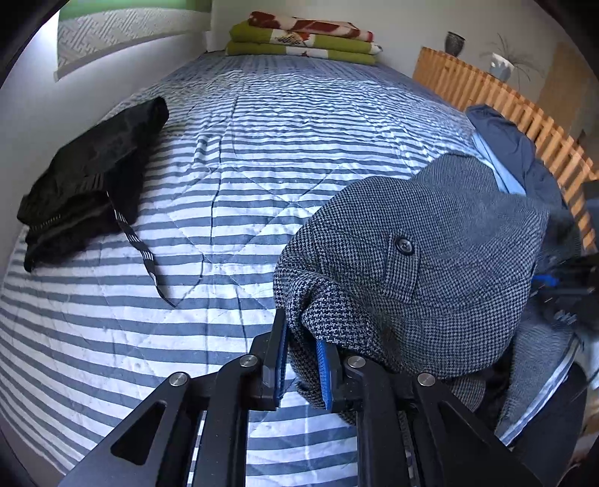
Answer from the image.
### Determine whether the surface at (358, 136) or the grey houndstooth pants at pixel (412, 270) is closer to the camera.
the grey houndstooth pants at pixel (412, 270)

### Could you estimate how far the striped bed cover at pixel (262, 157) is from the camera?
283 mm

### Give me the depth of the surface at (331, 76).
655 mm

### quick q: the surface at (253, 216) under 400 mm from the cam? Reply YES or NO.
YES

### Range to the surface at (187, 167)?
262 mm

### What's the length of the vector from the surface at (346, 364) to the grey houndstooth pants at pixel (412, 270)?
131 mm

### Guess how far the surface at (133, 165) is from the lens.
218 mm

